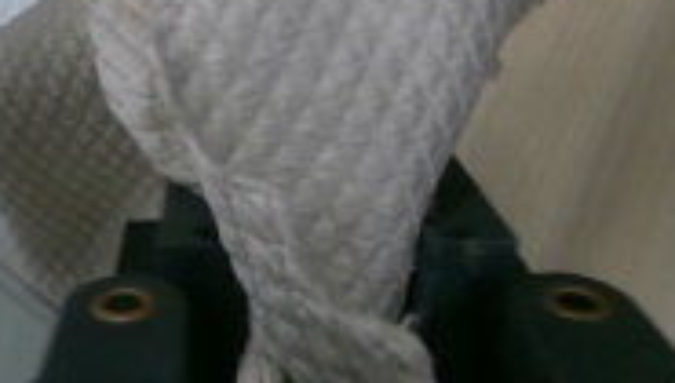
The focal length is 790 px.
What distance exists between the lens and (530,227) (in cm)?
17.2

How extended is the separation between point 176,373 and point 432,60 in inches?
1.53

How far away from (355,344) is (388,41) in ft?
0.095

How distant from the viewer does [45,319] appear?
0.143 m

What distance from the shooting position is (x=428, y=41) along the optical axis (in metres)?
0.079

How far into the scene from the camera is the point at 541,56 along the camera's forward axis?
189 millimetres

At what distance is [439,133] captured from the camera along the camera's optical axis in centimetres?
8.1

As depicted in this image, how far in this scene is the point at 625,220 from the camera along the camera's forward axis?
0.569ft

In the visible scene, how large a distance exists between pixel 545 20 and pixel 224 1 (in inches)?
5.34

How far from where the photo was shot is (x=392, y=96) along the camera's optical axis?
78mm

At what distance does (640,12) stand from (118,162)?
0.468ft

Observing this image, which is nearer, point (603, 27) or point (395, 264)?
point (395, 264)

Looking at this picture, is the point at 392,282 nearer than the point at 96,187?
Yes

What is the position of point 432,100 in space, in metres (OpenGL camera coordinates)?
(0.009, 0.009, -0.080)

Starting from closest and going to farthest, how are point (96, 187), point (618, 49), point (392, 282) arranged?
1. point (392, 282)
2. point (96, 187)
3. point (618, 49)

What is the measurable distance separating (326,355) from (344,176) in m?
0.017

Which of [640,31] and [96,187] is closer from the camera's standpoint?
[96,187]

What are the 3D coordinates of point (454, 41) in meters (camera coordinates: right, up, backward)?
(0.011, 0.015, -0.080)

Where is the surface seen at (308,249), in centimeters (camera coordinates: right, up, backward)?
(-0.3, -0.5, -7.5)

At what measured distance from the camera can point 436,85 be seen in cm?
8.0

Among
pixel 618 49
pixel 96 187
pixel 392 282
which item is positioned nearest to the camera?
pixel 392 282

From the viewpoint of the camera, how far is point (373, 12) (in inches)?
3.05
